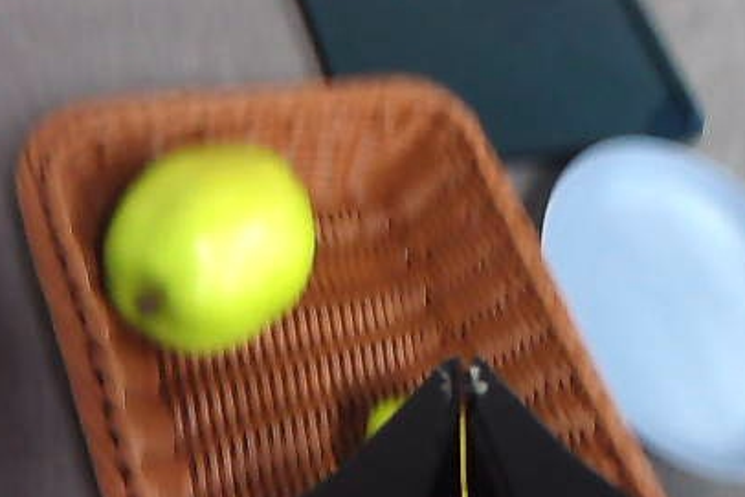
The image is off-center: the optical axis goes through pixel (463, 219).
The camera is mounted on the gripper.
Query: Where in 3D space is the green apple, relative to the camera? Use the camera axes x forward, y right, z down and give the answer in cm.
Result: (28.5, -8.7, 0.9)
